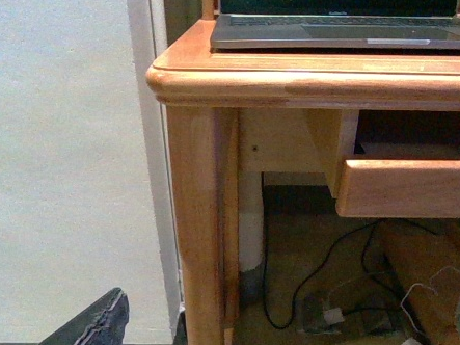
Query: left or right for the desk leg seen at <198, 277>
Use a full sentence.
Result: To reach the desk leg seen at <198, 277>, the hand has to go left.
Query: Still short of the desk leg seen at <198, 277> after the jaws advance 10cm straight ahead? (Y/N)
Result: Y
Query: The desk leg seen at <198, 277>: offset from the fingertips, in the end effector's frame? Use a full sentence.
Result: The hand-frame displacement from the fingertips to the desk leg seen at <198, 277> is 6.4cm to the left, 18.3cm down and 24.7cm forward.
